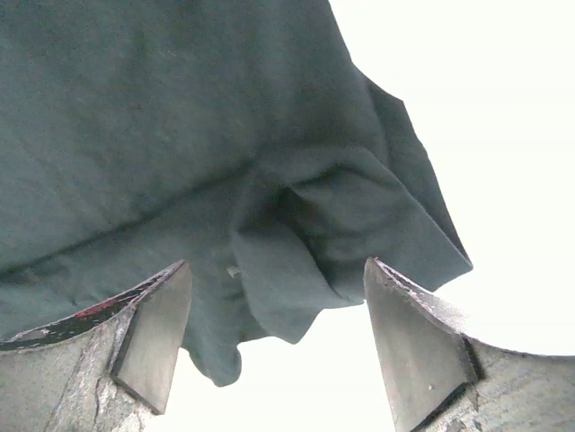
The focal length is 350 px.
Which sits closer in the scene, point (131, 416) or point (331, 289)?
point (131, 416)

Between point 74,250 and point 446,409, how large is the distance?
0.234m

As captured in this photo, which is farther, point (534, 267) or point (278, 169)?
point (534, 267)

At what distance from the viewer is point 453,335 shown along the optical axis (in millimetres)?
75

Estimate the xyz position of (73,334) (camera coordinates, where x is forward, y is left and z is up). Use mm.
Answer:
(73, 45, -24)

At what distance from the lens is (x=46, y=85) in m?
0.184

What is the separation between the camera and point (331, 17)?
168 millimetres

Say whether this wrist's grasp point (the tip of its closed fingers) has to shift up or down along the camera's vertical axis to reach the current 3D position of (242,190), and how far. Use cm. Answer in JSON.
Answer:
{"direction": "up", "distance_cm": 3.6}

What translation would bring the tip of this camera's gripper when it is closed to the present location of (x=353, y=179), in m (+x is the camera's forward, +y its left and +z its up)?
(0.042, -0.039, 0.041)

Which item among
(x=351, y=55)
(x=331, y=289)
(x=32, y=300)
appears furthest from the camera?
(x=32, y=300)

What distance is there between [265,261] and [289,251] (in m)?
0.015

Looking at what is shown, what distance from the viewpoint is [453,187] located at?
208mm

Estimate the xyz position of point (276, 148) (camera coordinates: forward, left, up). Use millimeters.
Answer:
(195, 6, 39)

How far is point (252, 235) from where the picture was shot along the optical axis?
0.661 ft

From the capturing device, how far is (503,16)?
169mm

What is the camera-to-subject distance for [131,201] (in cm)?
21.2

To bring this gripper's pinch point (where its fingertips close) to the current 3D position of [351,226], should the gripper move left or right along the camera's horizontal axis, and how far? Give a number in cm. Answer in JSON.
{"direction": "right", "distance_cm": 4.0}

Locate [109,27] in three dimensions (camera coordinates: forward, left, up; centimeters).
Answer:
(17.1, 8.8, 9.4)

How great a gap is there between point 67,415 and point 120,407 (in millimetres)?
20

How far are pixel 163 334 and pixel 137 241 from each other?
0.411 feet

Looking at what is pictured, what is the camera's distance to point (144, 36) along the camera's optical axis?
0.173 metres

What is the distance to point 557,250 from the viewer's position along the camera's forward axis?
0.227 meters

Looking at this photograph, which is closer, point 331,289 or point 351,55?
point 351,55

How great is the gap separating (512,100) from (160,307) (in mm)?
199

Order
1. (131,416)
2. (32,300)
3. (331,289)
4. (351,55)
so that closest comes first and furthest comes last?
(131,416) < (351,55) < (331,289) < (32,300)

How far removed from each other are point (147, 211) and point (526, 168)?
8.90 inches

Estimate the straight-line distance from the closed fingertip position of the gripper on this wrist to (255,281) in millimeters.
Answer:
67
